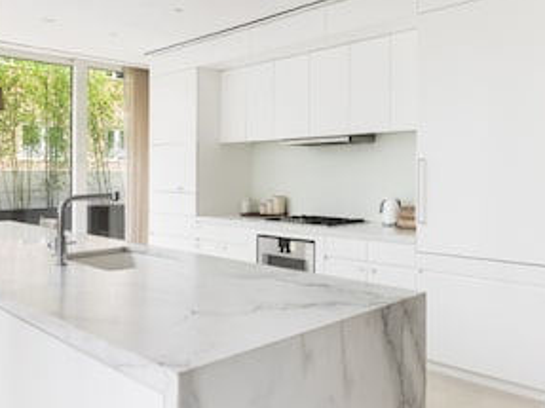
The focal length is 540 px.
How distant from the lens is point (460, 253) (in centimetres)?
316

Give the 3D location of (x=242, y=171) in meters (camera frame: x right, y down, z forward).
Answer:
(-0.28, -0.36, 6.03)

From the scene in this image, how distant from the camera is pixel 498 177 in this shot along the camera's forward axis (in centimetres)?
293

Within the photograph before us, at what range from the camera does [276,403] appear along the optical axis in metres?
1.36

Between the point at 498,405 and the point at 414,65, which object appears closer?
the point at 498,405

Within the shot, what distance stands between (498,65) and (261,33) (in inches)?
95.9

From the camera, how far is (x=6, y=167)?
6.28 metres

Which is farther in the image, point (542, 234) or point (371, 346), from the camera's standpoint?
point (542, 234)

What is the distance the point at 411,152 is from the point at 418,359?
288 centimetres

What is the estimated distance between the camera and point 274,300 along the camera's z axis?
1729 millimetres

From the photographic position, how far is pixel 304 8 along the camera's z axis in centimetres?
428

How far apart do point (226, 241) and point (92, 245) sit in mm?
2390

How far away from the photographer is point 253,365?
1303 mm

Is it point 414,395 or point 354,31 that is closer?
point 414,395

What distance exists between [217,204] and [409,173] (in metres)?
2.22

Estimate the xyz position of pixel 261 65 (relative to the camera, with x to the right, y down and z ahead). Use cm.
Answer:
(-7, -134, 524)

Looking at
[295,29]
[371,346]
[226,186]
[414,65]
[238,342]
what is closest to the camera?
[238,342]

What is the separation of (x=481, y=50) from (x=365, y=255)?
5.37ft

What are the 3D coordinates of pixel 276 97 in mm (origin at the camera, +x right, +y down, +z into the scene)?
(68, -993, 5048)

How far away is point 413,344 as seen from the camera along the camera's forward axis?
173 centimetres

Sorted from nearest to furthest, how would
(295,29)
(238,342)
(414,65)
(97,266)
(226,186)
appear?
1. (238,342)
2. (97,266)
3. (414,65)
4. (295,29)
5. (226,186)

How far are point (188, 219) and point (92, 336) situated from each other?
4360 mm

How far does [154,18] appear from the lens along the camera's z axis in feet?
15.9
